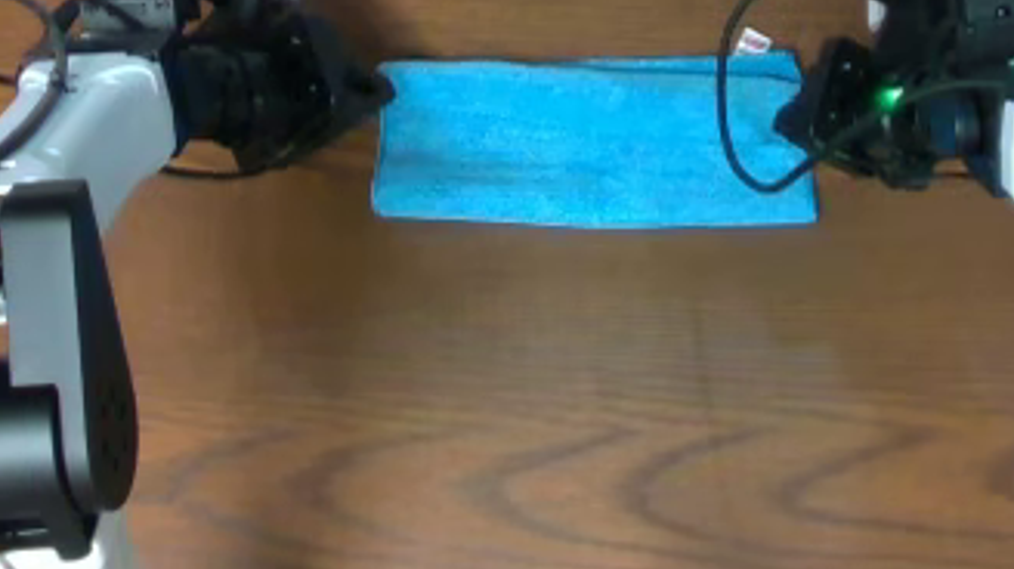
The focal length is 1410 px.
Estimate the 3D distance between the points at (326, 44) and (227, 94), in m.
0.073
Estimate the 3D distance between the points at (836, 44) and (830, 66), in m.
0.014
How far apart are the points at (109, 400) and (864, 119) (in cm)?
47.2
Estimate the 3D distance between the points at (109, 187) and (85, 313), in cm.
12.1
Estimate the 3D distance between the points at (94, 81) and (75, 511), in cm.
22.0
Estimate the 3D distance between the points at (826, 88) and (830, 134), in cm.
2.7
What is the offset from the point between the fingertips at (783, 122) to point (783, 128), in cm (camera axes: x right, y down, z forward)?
-0.2, 0.5, -1.4
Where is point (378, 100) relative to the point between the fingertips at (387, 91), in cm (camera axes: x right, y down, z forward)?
-0.3, 0.9, -2.0
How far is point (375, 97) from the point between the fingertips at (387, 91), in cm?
2.3
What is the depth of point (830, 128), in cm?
83.5
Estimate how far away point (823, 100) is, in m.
0.832
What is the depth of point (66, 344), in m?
0.507
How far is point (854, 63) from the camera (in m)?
0.843
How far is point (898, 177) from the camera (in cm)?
86.6
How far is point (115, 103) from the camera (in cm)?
64.0
